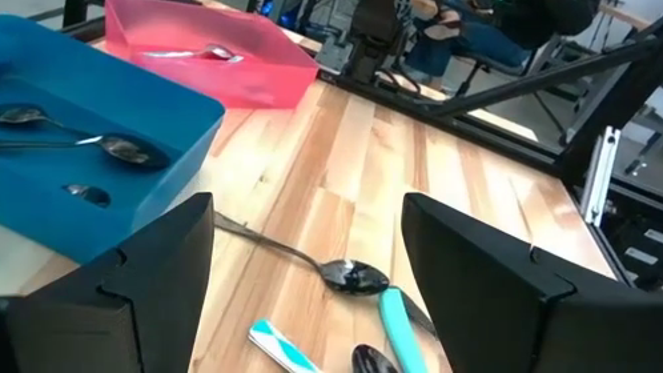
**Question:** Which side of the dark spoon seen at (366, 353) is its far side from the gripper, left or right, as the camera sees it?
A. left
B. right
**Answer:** B

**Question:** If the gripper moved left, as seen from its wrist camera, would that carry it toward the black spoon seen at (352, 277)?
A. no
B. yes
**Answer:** A

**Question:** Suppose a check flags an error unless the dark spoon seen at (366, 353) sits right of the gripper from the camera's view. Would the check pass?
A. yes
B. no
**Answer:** A

